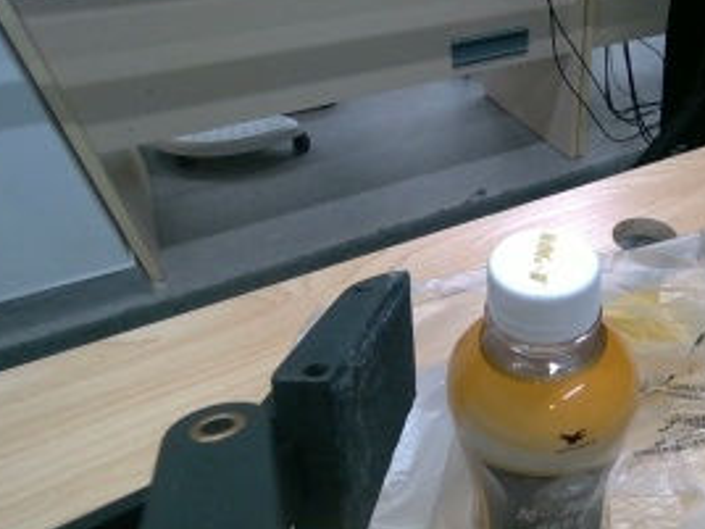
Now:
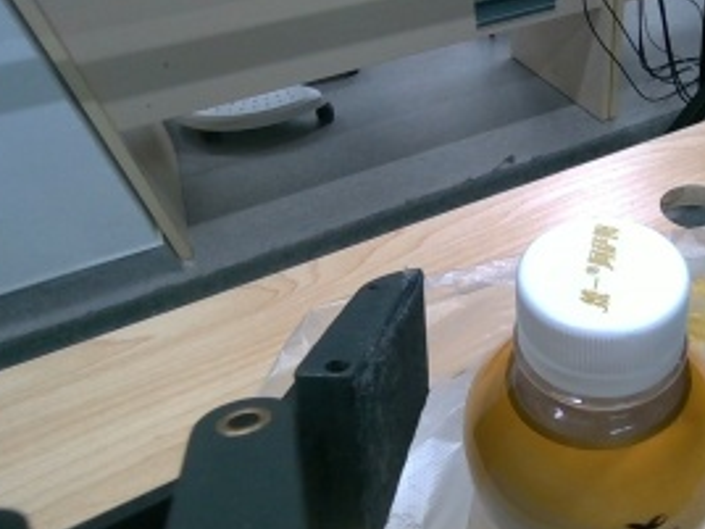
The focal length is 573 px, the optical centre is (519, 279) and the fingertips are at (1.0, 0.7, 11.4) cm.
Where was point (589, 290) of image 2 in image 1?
[535, 272]
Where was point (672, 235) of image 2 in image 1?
[614, 255]
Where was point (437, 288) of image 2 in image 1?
[421, 292]
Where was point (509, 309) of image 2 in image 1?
[480, 312]
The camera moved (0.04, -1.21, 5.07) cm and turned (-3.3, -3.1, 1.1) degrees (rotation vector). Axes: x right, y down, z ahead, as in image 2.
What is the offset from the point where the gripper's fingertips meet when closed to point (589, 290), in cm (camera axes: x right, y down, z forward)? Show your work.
Same point in image 1: (535, 272)
Lens distortion: small
Without the rotation = (535, 272) rotated by (3.3, 3.1, -1.1) degrees = (566, 238)
Parallax in y = 238 − 290 = -52 px
Pixels from centre = 238 − 279 = -41 px
Depth = (focal length × move down − pixels from centre × move ahead) ÷ parallax = (573 × (-1.21) − (-41) × 5.07) ÷ (-52) = (-693.33 − (-207.87)) ÷ (-52) = -485.46 ÷ (-52) = 9.3 cm
Right of the camera = (x − centre x) × depth ÷ focal length = (589 − 519) × 9.3 ÷ 573 = 1.1 cm
Down from the camera = (y − centre y) × depth ÷ focal length = (290 − 279) × 9.3 ÷ 573 = 0.2 cm
From the fingertips = (right, down, depth) − fingertips = (1.1, 0.2, 9.3) − (1.0, 0.7, 11.4) = (0.1, -0.5, -2.1) cm
Would the fingertips close on that exact spot? maybe
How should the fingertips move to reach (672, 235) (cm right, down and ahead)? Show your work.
Same point in image 1: (614, 255)
Lens distortion: small
Without the rotation = (614, 255) rotated by (3.3, 3.1, -1.1) degrees = (646, 219)
Parallax in x = 646 − 672 = -26 px
Pixels from centre = 646 − 519 = 127 px
Depth = (focal length × move right − pixels from centre × move ahead) ÷ parallax = (573 × 0.04 − 127 × 5.07) ÷ (-26) = (22.92 − 643.89) ÷ (-26) = -620.97 ÷ (-26) = 23.9 cm
Right of the camera = (x − centre x) × depth ÷ focal length = (672 − 519) × 23.9 ÷ 573 = 6.4 cm
Down from the camera = (y − centre y) × depth ÷ focal length = (235 − 279) × 23.9 ÷ 573 = -1.8 cm
From the fingertips = (right, down, depth) − fingertips = (6.4, -1.8, 23.9) − (1.0, 0.7, 11.4) = (5.4, -2.5, 12.5) cm
Would the fingertips close on that exact spot? no
